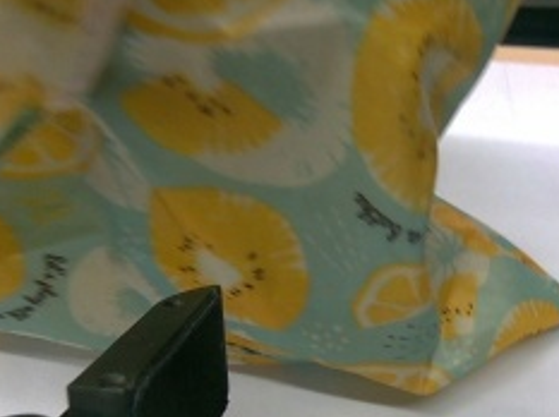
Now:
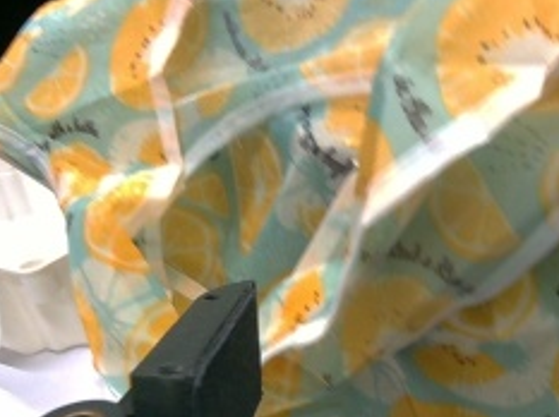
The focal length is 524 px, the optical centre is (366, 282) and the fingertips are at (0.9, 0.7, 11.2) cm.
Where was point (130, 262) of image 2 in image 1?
out of view
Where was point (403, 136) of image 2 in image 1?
out of view
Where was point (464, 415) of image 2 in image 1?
[232, 206]
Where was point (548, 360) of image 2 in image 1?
[342, 92]
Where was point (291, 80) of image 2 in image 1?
out of view
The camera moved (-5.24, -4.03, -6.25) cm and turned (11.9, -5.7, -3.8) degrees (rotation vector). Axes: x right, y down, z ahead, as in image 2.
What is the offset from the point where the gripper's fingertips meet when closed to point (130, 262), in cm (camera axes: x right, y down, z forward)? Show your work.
Match in image 1: out of view, so can't triangulate
Estimated depth ≈ 20.3 cm
Right of the camera = (x − centre x) × depth / focal length = (130 − 366) × 20.3 / 524 = -9.1 cm
Down from the camera = (y − centre y) × depth / focal length = (262 − 282) × 20.3 / 524 = -0.8 cm
From the fingertips = (right, down, depth) − fingertips = (-9.1, -0.8, 20.3) − (0.9, 0.7, 11.2) = (-10.0, -1.5, 9.1) cm
Is that point where the fingertips would close? no
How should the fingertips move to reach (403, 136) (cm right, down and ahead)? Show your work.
Match in image 1: out of view, so can't triangulate
Estimated depth ≈ 13.0 cm
Right of the camera = (x − centre x) × depth / focal length = (403 − 366) × 13.0 / 524 = 0.9 cm
Down from the camera = (y − centre y) × depth / focal length = (136 − 282) × 13.0 / 524 = -3.6 cm
From the fingertips = (right, down, depth) − fingertips = (0.9, -3.6, 13.0) − (0.9, 0.7, 11.2) = (0.0, -4.3, 1.8) cm
Is that point where the fingertips would close? no
